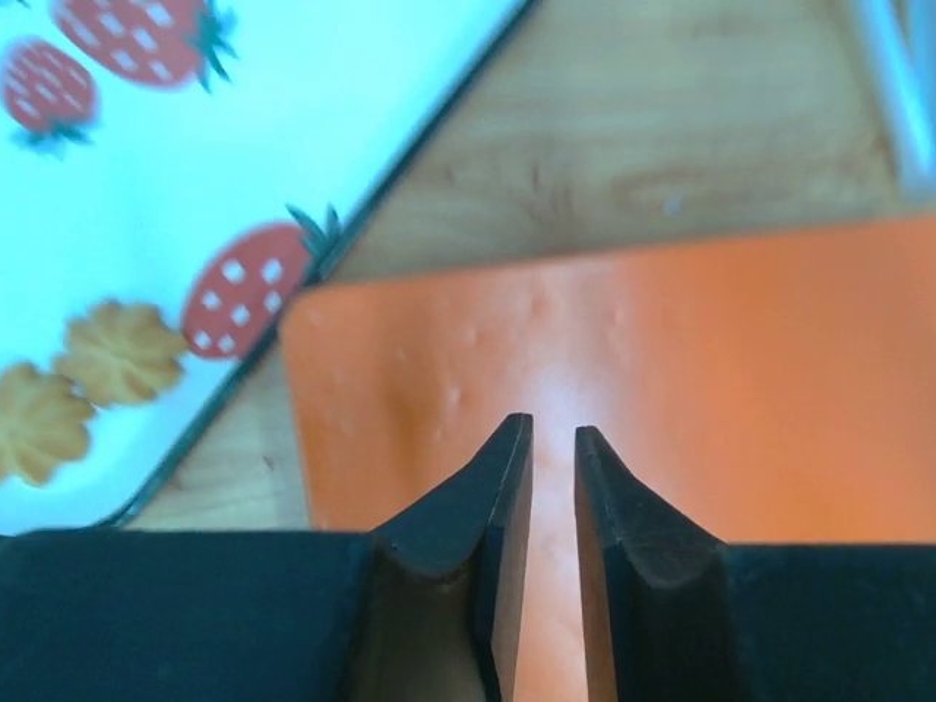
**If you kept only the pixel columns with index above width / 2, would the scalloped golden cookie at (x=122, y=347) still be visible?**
No

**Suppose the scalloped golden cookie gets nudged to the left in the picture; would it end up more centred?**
No

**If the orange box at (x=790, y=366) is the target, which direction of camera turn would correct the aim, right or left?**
Right

